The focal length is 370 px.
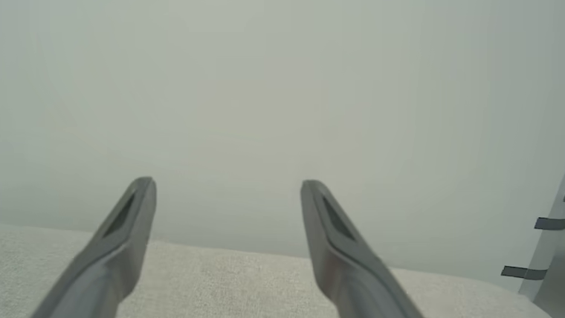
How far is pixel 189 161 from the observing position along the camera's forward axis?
66.1 centimetres

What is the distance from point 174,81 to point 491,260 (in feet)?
2.010

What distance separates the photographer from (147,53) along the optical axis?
1.971 ft

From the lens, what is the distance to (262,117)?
0.624m

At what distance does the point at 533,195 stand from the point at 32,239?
74.6 centimetres

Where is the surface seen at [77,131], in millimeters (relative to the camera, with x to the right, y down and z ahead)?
(-402, -54, 662)

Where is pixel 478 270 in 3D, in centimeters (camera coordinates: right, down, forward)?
(32.5, 18.8, 67.8)

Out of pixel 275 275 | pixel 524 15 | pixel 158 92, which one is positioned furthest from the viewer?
pixel 158 92

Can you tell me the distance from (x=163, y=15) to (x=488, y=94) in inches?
20.18

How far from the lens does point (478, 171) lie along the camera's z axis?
0.625 metres

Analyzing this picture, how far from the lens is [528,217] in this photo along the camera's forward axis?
0.642 meters

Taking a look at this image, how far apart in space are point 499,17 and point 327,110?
261mm

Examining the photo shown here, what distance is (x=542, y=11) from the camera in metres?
0.547

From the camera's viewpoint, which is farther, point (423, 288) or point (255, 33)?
point (255, 33)

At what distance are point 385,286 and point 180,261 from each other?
16.40 inches

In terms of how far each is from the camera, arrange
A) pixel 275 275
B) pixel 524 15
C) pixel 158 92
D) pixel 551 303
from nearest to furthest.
pixel 275 275, pixel 524 15, pixel 158 92, pixel 551 303

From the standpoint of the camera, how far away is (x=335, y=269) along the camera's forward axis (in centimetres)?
8.5

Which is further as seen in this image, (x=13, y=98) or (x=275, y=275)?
(x=13, y=98)

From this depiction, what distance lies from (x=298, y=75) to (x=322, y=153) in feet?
0.448

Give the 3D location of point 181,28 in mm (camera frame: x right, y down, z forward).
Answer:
(-167, -216, 584)

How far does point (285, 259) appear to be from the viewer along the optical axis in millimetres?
499

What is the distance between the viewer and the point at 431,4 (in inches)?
21.78
